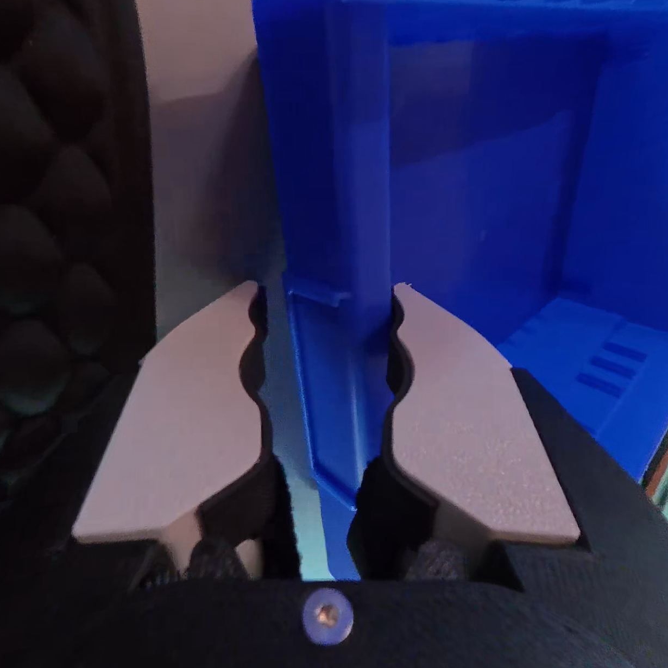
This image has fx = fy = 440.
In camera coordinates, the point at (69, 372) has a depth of 95 mm.
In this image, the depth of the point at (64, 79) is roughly 76 mm.
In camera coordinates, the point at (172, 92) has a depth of 106 mm.
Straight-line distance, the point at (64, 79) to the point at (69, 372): 58 mm.
